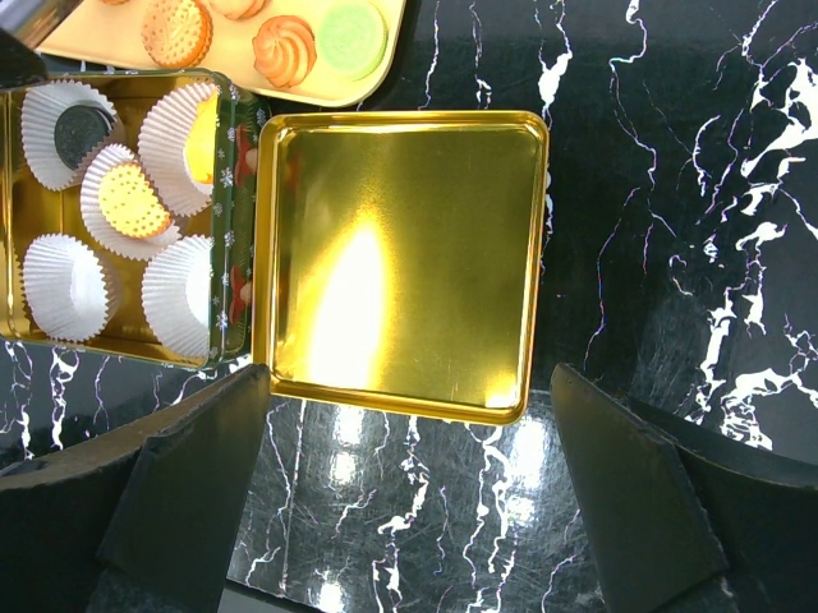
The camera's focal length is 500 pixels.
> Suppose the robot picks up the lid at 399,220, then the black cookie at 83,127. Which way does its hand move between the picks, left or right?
Left
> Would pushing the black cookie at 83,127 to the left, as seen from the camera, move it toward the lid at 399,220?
No
